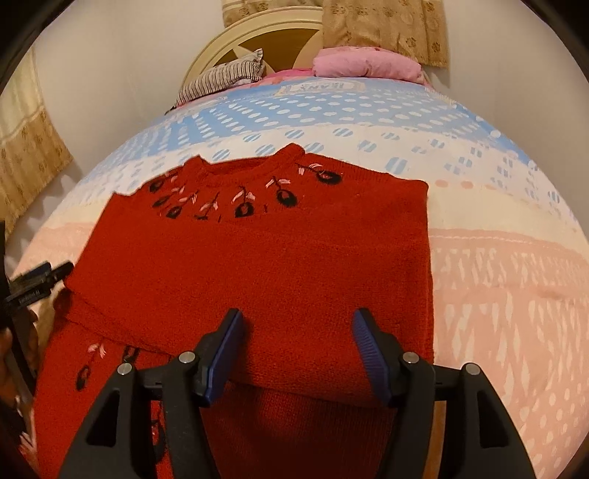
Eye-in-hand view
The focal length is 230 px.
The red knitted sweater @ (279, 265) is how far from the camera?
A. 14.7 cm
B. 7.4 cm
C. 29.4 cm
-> A.
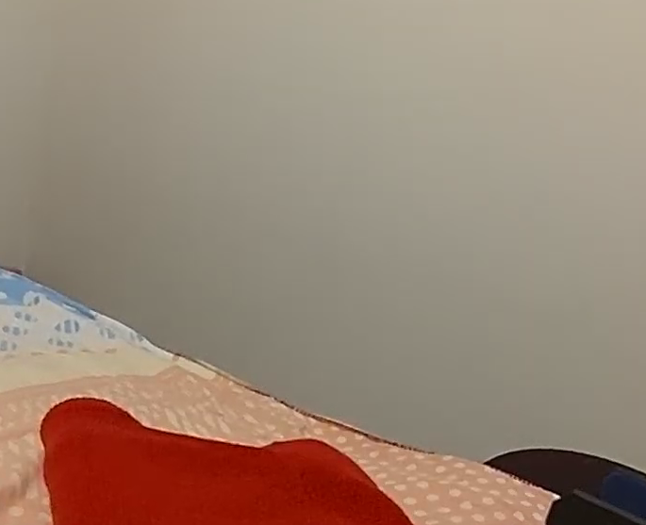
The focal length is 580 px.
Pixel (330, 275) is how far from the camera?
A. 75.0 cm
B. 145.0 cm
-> B.
